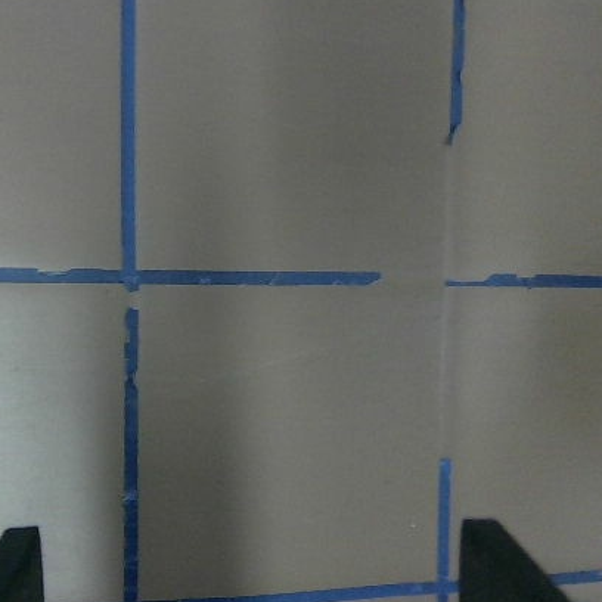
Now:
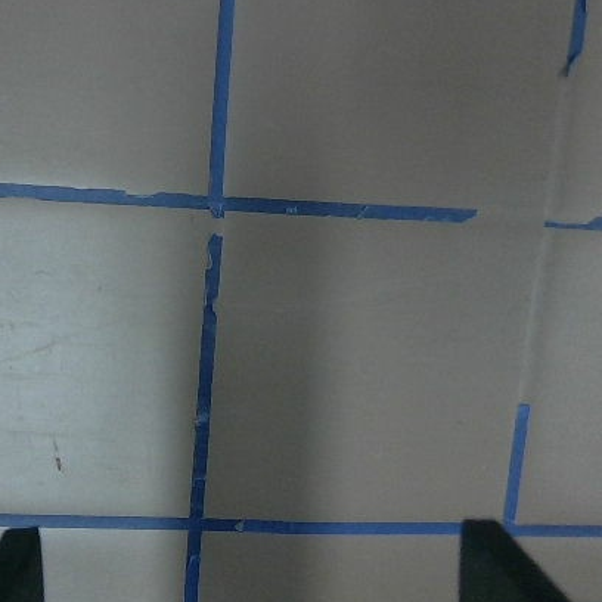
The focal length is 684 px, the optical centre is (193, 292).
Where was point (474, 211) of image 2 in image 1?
[378, 274]
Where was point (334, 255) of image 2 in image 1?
[249, 323]
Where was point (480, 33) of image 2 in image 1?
[370, 108]
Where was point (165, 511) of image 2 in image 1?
[99, 597]
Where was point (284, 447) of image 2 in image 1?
[213, 520]
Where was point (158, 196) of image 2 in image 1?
[71, 273]
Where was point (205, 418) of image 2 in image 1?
[133, 495]
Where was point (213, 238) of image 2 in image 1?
[129, 312]
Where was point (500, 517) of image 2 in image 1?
[435, 574]
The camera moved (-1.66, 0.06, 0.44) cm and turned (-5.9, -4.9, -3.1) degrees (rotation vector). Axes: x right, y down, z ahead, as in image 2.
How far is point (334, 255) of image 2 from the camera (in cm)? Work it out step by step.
Same point in image 1: (249, 323)
Lens distortion: small
Corrected for the turn = (249, 323) rotated by (5.9, 4.9, 3.1) degrees = (309, 257)
Disparity in x = 309 - 334 = -25 px
Pixels from centre = 309 - 193 = 116 px
Depth = (focal length · move right - pixels from centre · move ahead) / disparity = (684 · (-1.66) - 116 · 0.44) / (-25) = (-1135.44 - 51.04) / (-25) = -1186.48 / (-25) = 47.5 cm
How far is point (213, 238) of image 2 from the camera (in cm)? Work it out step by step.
Same point in image 1: (129, 312)
Lens distortion: small
Corrected for the turn = (129, 312) rotated by (5.9, 4.9, 3.1) degrees = (189, 240)
Disparity in x = 189 - 213 = -24 px
Pixels from centre = 189 - 193 = -4 px
Depth = (focal length · move right - pixels from centre · move ahead) / disparity = (684 · (-1.66) - (-4) · 0.44) / (-24) = (-1135.44 - (-1.76)) / (-24) = -1133.68 / (-24) = 47.2 cm
